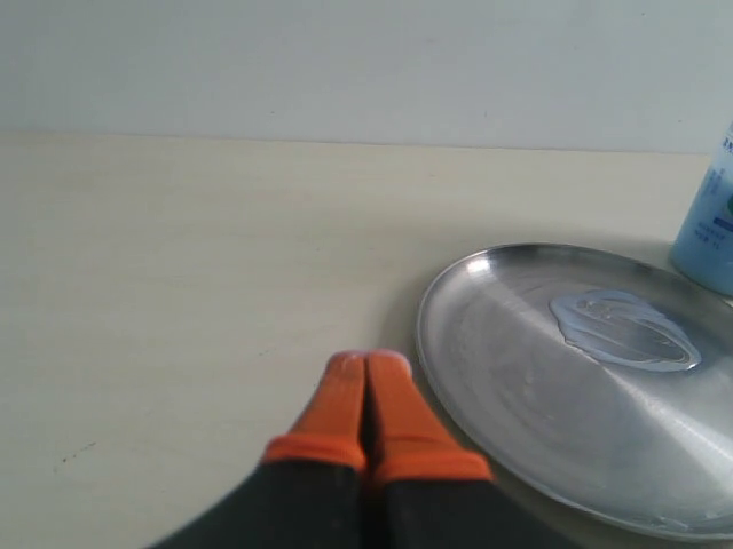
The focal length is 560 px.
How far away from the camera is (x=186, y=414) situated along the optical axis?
328 mm

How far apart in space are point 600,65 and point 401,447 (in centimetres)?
67.2

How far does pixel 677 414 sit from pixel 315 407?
13.57 inches

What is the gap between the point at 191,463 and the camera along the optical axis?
0.989ft

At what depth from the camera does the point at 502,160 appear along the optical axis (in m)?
0.669

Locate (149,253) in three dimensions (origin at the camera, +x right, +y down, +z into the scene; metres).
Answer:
(-0.173, 0.004, 0.457)

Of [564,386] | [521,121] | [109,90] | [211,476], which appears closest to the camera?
[211,476]

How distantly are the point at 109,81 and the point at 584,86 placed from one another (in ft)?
1.745

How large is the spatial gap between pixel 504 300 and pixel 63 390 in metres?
0.308

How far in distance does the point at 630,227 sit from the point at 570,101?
0.634 ft

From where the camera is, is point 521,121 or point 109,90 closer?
point 109,90

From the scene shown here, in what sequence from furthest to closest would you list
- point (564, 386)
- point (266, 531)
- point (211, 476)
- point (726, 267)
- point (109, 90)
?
point (109, 90) > point (726, 267) > point (564, 386) > point (211, 476) > point (266, 531)

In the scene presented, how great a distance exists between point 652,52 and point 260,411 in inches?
23.37

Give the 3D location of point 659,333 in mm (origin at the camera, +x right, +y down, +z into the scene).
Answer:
(219, 63, 422)

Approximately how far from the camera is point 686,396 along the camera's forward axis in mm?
372

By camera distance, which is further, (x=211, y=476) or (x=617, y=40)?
(x=617, y=40)

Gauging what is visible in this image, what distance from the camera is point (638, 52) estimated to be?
645 millimetres

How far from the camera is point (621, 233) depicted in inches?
21.46

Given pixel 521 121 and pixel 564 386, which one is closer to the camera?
pixel 564 386

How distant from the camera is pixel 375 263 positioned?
0.470m

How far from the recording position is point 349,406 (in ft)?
0.305

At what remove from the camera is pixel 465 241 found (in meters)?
0.511

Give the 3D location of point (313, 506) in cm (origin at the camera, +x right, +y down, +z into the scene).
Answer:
(-0.6, 3.0, 6.6)
